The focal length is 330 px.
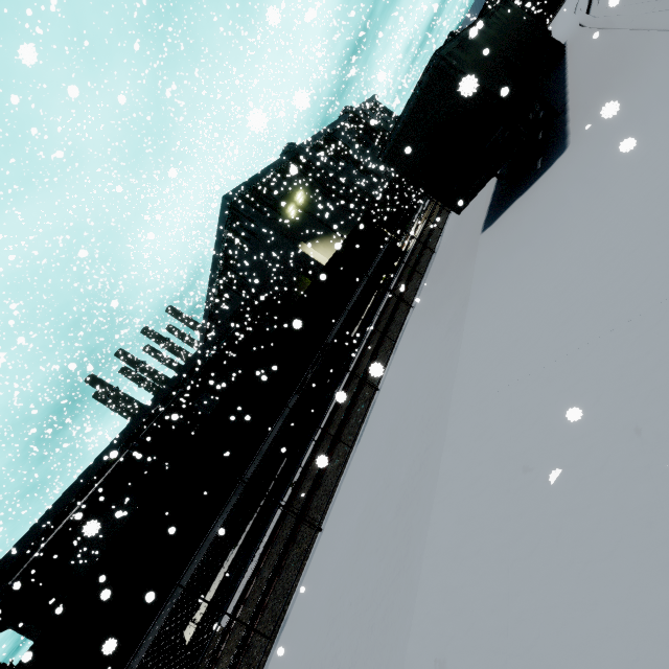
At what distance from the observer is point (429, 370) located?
26.2 feet

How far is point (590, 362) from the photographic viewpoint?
342cm

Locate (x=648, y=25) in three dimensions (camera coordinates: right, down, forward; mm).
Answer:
(7142, -7023, 7605)

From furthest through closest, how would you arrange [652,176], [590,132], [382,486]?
[590,132]
[382,486]
[652,176]

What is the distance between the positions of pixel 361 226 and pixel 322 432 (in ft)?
25.8

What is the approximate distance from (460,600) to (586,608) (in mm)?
1212

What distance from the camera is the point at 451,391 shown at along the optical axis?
267 inches

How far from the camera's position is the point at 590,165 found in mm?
6117

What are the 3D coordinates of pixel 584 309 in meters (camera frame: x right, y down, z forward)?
(2.95, -0.29, 3.94)

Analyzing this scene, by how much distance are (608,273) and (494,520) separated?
3.12 meters

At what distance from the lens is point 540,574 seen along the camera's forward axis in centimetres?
261

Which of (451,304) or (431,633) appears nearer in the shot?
(431,633)

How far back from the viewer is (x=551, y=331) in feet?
14.0

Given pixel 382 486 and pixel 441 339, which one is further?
pixel 441 339

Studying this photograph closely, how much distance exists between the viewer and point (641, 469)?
2.42 m

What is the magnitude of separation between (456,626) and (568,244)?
5.22 m

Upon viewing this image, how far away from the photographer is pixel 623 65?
765 cm

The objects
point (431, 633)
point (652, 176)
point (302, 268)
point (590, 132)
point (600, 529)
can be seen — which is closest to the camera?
point (600, 529)

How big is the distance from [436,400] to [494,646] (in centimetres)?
465

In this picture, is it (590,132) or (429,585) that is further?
(590,132)

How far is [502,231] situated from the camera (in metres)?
8.29

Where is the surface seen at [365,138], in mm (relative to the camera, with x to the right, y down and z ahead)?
(4445, -28253, 48219)

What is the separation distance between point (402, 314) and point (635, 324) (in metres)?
9.99
